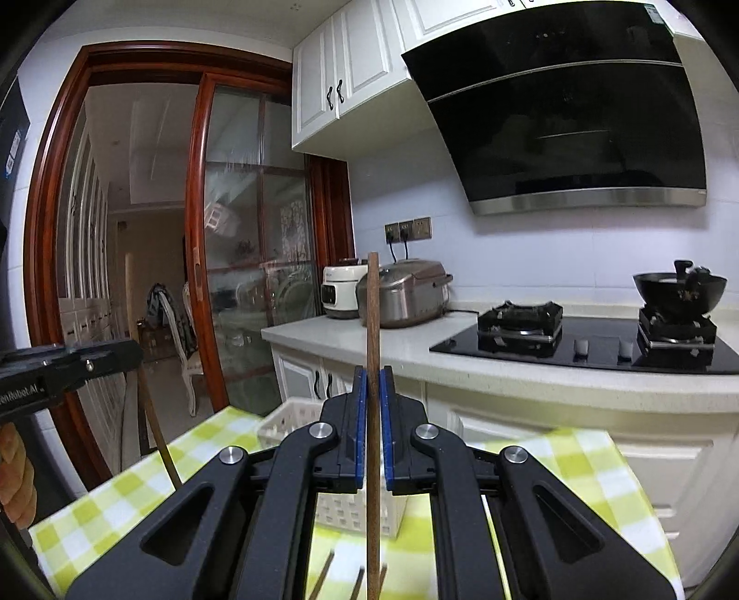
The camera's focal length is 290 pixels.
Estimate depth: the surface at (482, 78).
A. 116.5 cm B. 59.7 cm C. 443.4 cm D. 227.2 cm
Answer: B. 59.7 cm
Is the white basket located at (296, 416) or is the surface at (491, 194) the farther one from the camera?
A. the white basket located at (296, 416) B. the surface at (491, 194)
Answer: B. the surface at (491, 194)
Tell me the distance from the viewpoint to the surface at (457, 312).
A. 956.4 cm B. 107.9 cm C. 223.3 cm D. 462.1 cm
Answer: B. 107.9 cm
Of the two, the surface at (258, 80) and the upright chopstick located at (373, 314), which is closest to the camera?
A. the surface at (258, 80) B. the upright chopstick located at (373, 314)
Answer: B. the upright chopstick located at (373, 314)
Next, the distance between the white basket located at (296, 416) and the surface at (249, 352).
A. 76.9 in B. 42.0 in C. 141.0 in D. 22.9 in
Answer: B. 42.0 in
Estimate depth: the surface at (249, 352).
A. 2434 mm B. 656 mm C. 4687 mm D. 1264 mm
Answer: D. 1264 mm
